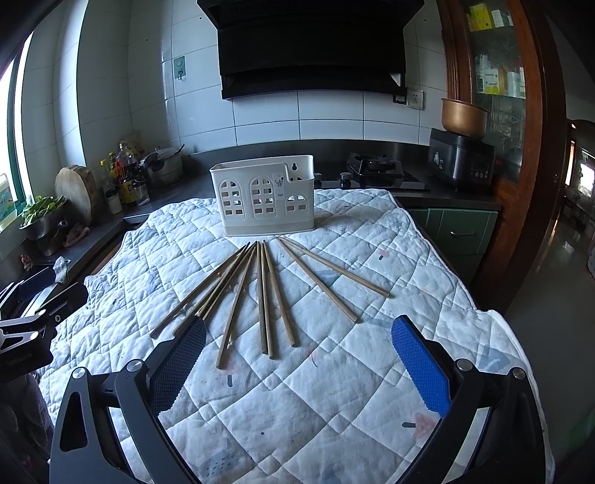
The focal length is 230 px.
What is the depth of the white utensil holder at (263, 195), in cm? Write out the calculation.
True span ≈ 18.5 cm
Edges: (217, 200), (313, 192)
Apparent span = √((313 − 217)² + (200 − 192)²) = 96 px
Depth = focal length × true span ÷ apparent span = 230 × 18.5 ÷ 96 = 44.3 cm
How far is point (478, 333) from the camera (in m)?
0.207
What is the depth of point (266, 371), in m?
0.217
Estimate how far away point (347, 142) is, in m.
1.039
